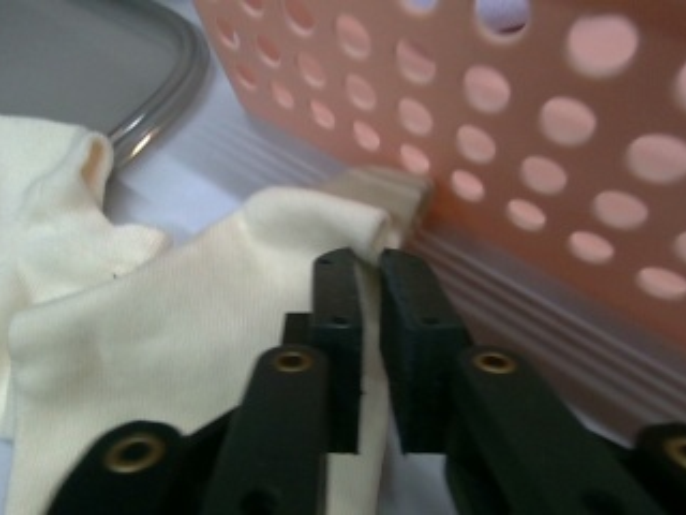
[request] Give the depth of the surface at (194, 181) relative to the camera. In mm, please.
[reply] Depth: 152 millimeters.
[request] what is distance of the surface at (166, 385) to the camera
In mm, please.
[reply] 96 millimeters or so.
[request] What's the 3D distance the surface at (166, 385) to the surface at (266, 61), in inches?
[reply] They're about 3.4 inches apart.
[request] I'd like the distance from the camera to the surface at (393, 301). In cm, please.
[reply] That's 8.2 centimeters.
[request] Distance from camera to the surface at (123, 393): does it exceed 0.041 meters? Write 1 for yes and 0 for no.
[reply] 1
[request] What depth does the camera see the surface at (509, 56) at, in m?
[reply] It's 0.077 meters away.
